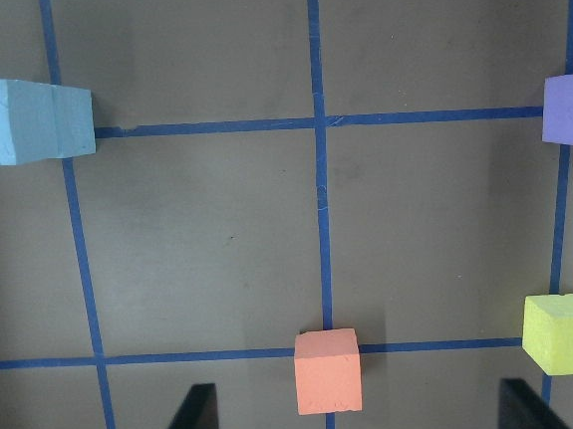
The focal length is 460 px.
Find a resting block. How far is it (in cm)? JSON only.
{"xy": [570, 328], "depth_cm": 42.5}
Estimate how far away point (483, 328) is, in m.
0.489
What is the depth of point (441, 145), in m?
0.448
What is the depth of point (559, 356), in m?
0.430
